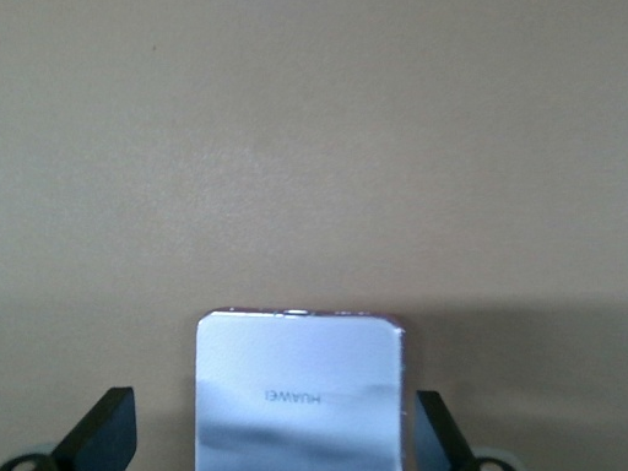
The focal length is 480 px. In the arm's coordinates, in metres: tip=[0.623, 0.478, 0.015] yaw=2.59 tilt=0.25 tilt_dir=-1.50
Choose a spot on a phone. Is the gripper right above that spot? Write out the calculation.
Phone: at (298, 426)
Where the gripper would land: (280, 402)
Offset right in the image ~ 0.007 m
Offset up in the image ~ -0.008 m
Image right, in the arm's axes = (cos(yaw), sin(yaw)) = (cos(2.59), sin(2.59)) = (-0.852, 0.524)
Image up, in the arm's axes = (-sin(yaw), cos(yaw)) = (-0.524, -0.852)
Move = offset right * image right + offset up * image up = 0.007 * (-0.852, 0.524) + (-0.008) * (-0.524, -0.852) = (-0.002, 0.010) m
New position = tip + move = (0.623, 0.478) + (-0.002, 0.010) = (0.621, 0.488) m
Length of the move = sqrt((-0.002)**2 + 0.010**2) = 0.010 m
Lined up (within 0.02 m)? 0.010 < 0.02, so yes
